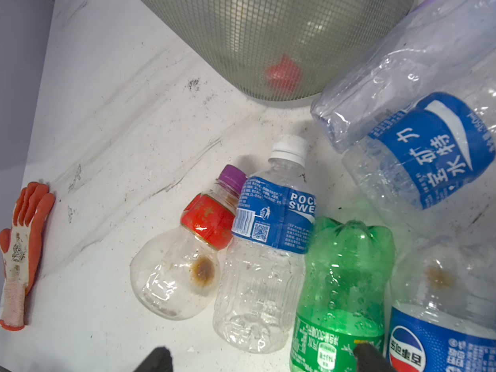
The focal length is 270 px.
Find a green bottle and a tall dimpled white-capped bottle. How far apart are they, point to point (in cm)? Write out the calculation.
Green bottle: at (350, 253), depth ≈ 17.7 cm
Tall dimpled white-capped bottle: at (263, 270), depth ≈ 20.0 cm
Difference across the image ≈ 6.0 cm
Depth difference = 20.0 − 17.7 = 2.3 cm
Total distance = √(difference across the image² + depth difference²) = √(6.0² + 2.3²) = 6.4 cm
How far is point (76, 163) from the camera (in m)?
0.438
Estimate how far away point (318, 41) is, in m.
0.193
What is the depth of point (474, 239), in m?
0.194
